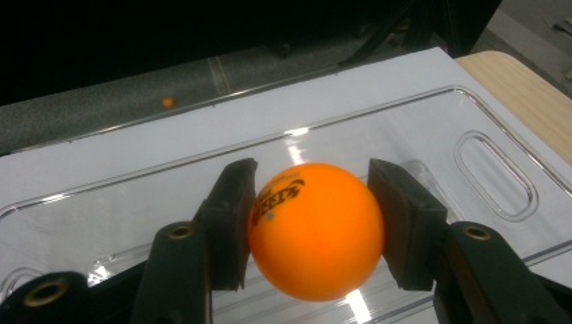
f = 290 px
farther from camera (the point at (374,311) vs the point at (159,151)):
The point at (159,151)
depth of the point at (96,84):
110.0 cm
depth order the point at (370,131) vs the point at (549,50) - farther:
The point at (549,50)
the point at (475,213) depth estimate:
20.4 cm
